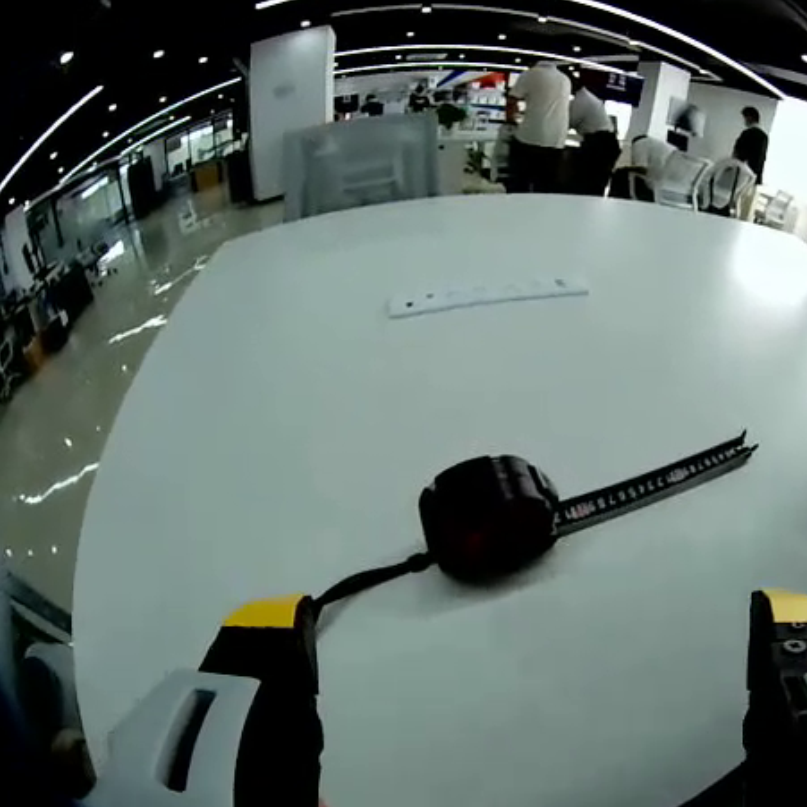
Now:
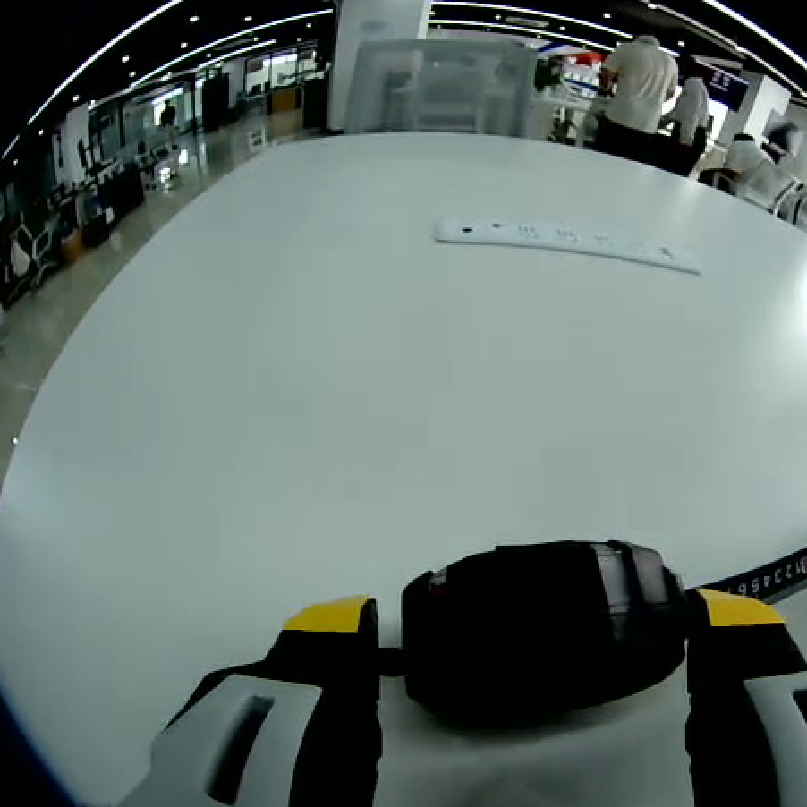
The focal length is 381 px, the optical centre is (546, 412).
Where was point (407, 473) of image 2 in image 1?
[412, 461]
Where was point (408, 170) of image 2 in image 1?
[354, 255]
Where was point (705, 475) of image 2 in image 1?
[591, 428]
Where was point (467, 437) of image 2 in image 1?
[442, 435]
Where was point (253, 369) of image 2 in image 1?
[296, 425]
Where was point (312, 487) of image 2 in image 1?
[359, 481]
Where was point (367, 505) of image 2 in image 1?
[394, 482]
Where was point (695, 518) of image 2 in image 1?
[586, 454]
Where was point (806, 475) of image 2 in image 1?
[674, 416]
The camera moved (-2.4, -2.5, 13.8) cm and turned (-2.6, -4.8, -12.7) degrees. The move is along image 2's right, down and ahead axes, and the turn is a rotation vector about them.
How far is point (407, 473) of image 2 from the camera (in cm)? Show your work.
In image 1: (412, 461)
Lens distortion: too large to triangulate
Depth: about 16.9 cm
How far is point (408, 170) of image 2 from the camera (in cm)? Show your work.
In image 1: (354, 255)
Lens distortion: too large to triangulate
Depth: about 40.7 cm
